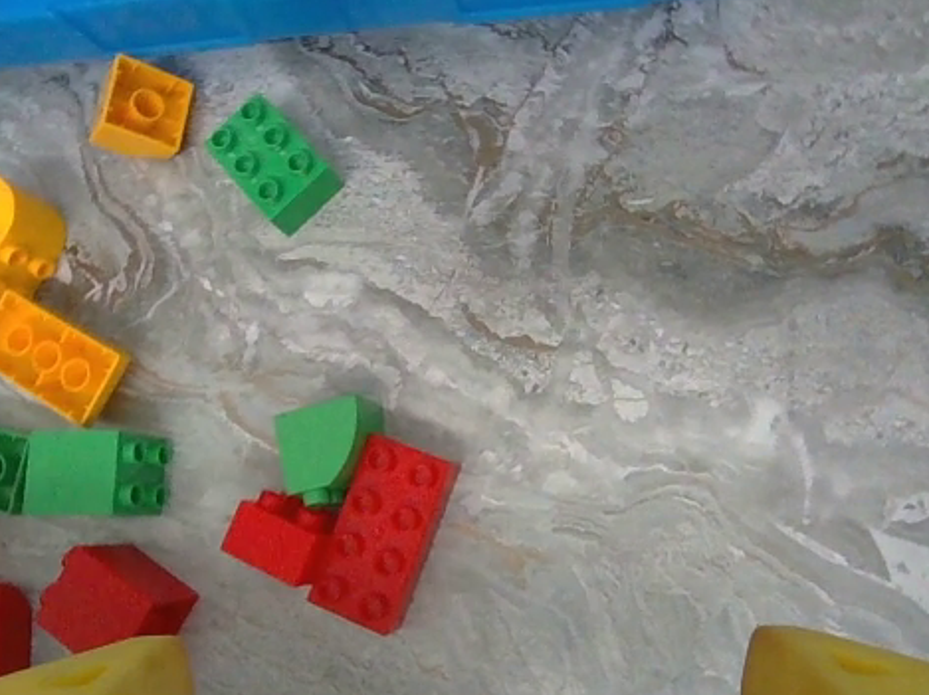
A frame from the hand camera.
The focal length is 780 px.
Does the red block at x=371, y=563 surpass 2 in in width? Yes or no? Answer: no
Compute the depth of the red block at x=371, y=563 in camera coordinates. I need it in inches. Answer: 10.5 in
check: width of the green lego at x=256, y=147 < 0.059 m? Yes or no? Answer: yes
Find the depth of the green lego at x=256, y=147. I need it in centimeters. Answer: 30.8 cm
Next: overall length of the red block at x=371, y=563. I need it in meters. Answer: 0.062 m
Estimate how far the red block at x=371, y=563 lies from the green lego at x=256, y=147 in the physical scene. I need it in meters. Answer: 0.169 m
